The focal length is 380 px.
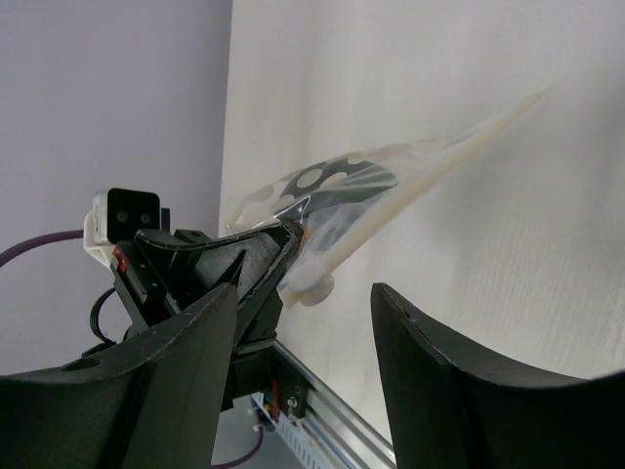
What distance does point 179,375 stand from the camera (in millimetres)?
82

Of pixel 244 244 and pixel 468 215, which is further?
pixel 468 215

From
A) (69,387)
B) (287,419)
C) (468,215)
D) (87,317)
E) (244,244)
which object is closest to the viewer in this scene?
(69,387)

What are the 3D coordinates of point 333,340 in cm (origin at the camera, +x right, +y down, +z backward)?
(2.5, 12.0, -44.7)

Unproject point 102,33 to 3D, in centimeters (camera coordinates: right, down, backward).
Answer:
(-33.5, -32.5, -60.2)

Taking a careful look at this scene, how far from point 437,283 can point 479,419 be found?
0.281 metres

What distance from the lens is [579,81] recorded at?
0.233 meters

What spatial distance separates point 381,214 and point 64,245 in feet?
2.214

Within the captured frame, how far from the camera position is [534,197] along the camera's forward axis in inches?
10.14

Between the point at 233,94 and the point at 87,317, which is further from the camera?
the point at 87,317

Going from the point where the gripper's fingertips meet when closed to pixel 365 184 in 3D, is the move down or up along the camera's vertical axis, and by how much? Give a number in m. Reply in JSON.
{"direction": "up", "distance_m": 0.045}

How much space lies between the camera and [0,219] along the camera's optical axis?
0.590 meters

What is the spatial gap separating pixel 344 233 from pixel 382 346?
0.167 feet

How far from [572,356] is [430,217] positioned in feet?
0.469

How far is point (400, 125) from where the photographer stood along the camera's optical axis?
0.350 meters

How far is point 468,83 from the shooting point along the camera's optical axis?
0.293m

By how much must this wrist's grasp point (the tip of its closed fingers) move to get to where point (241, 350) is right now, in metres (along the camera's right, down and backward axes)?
(-0.038, 0.047, -0.078)

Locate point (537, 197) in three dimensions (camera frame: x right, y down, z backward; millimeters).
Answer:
(152, -27, -256)

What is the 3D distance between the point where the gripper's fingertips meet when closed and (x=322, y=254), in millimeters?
16

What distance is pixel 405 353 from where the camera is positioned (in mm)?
98

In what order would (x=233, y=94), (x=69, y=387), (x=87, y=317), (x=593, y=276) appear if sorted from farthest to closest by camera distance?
(x=87, y=317) > (x=233, y=94) > (x=593, y=276) > (x=69, y=387)

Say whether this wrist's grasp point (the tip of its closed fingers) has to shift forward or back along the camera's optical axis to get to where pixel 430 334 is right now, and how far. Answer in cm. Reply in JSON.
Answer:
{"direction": "back", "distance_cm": 5.6}

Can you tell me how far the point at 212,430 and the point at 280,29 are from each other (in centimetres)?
52.4

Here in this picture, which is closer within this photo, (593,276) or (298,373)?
(593,276)

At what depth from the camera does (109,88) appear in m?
0.627

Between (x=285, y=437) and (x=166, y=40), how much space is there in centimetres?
67.1

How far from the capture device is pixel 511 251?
0.893 feet
